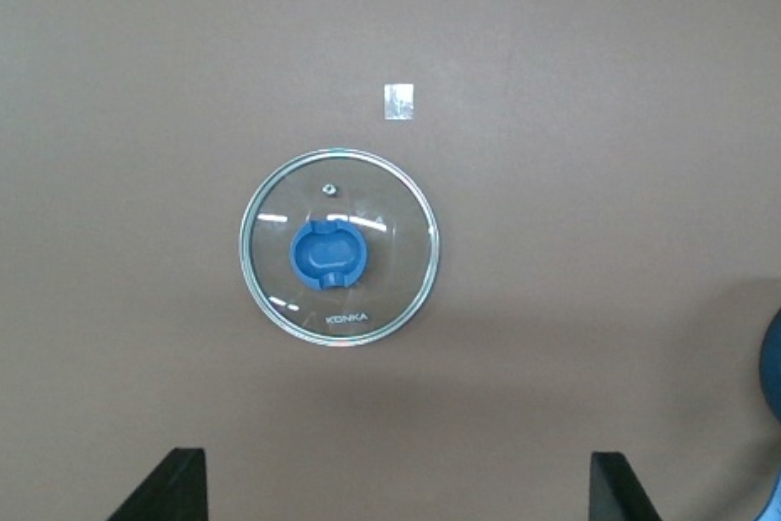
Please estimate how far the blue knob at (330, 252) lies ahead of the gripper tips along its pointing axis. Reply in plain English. Still 14.0 inches.
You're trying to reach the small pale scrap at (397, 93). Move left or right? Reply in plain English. The answer is left.
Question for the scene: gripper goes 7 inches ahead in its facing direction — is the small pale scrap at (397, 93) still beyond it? yes
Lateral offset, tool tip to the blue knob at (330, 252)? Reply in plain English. 3.1 inches to the left or so.
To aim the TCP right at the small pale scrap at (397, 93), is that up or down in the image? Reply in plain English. Go up to aim at the small pale scrap at (397, 93).
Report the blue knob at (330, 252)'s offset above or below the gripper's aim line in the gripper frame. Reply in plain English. Estimate: 0.1 inches up.
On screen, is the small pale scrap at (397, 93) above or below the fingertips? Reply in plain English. The small pale scrap at (397, 93) appears above the fingertips in the image.
